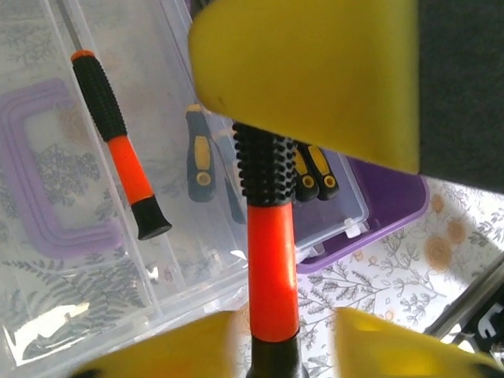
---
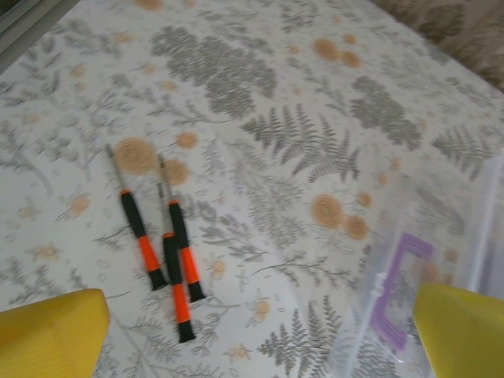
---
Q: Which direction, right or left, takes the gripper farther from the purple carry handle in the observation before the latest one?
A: Right.
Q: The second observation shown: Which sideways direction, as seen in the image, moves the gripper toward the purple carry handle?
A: Right.
